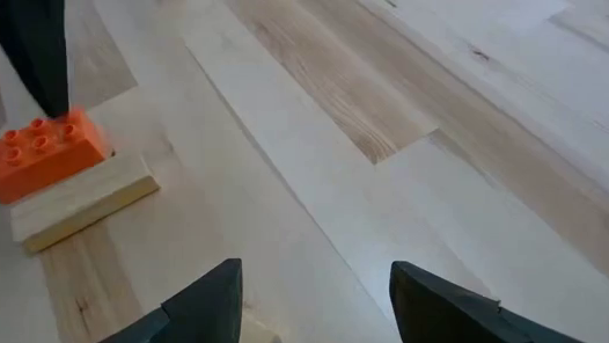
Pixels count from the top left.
[request] For the long tan block seen at [56, 212] to be kept by the crop, which half of the frame should be trimmed off, right or left?
[reply] right
[request] If I poke the orange studded brick seen at [43, 152] on its left side, will it slide toward the centre of the photo?
[reply] yes
